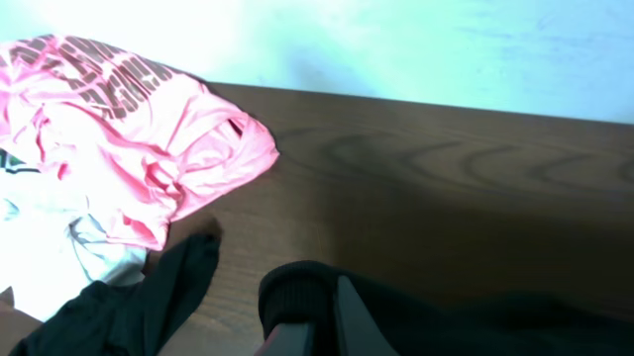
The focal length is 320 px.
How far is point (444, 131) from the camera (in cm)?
49.2
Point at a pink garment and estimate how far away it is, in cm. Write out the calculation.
Position in the image: (122, 128)
Edges: (78, 188), (163, 66)
Size in pixels = √((163 - 78)² + (188 - 66)²) = 149 px
Actual size ≈ 19.7 cm
Distance = focal length · actual size / size in pixels = 320 · 19.7 / 149 = 42.3 cm
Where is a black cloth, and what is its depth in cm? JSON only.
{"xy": [120, 320], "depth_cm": 31.7}
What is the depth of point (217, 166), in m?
0.44
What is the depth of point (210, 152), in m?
0.45
